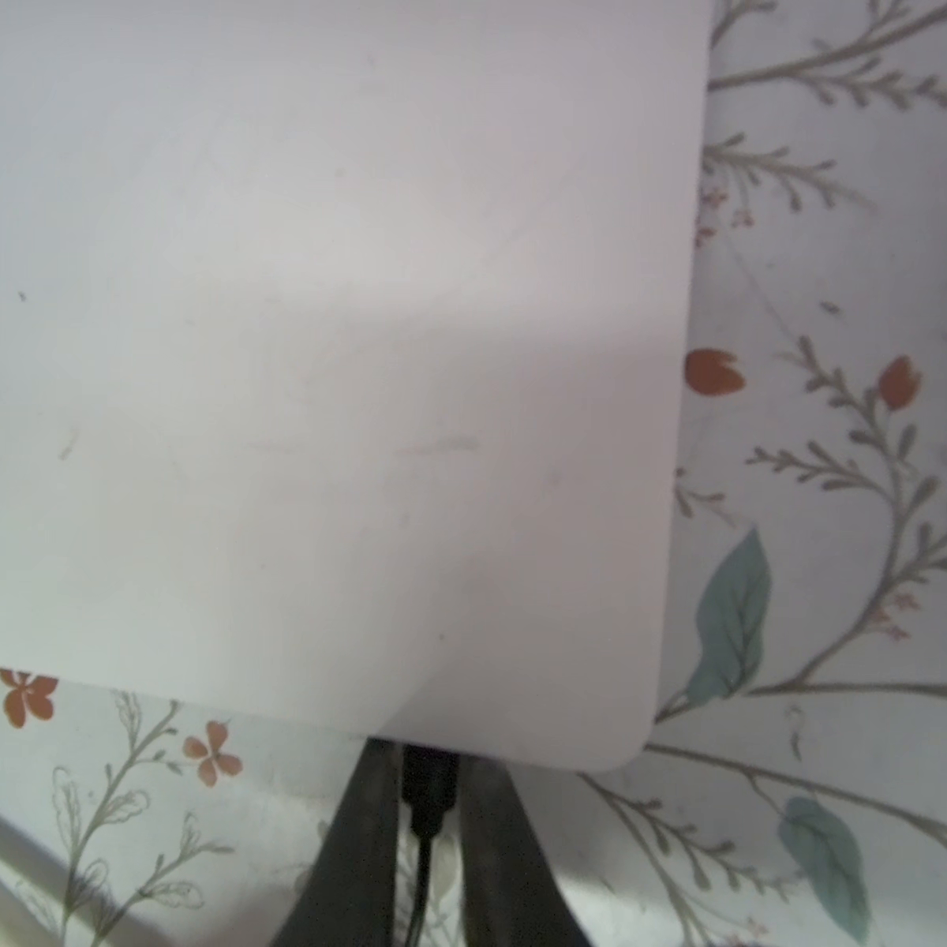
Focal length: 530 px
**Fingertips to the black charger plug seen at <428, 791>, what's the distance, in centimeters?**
Approximately 0.4 cm.

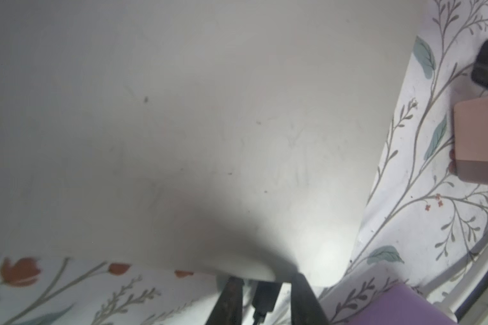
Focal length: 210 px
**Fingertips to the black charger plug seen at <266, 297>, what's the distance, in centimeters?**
Approximately 0.5 cm.

